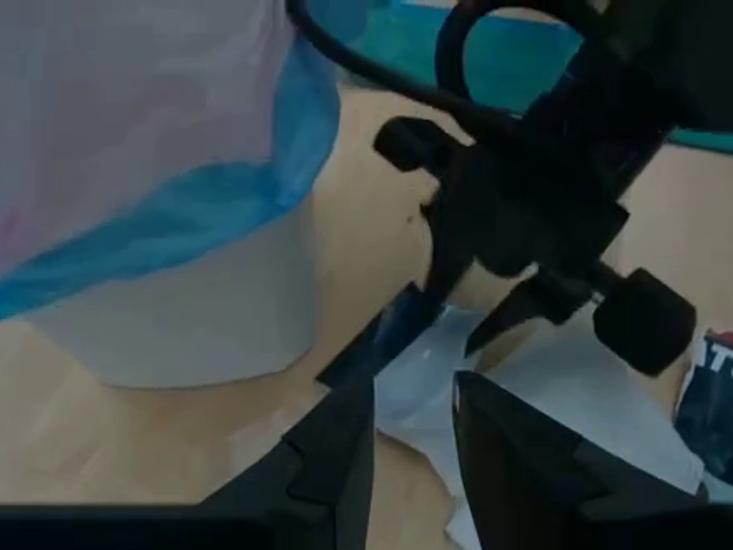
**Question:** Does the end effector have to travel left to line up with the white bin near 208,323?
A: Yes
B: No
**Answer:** A

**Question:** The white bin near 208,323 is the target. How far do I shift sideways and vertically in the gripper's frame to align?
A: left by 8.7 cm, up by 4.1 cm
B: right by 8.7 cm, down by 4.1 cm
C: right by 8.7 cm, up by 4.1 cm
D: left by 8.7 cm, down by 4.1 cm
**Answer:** D

